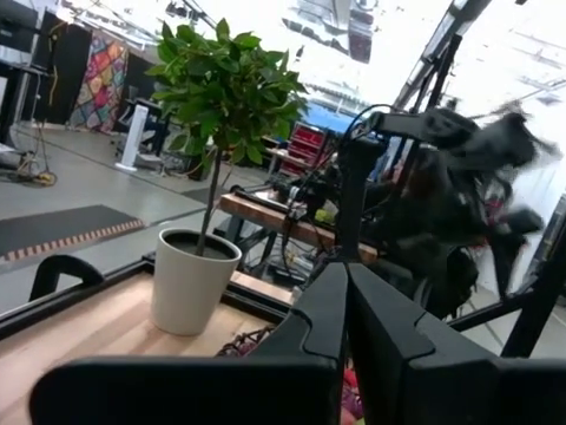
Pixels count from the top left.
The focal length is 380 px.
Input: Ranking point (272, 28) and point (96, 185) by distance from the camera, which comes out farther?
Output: Point (272, 28)
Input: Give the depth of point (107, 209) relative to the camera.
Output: 373 cm
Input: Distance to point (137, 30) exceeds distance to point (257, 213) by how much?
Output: 370 cm
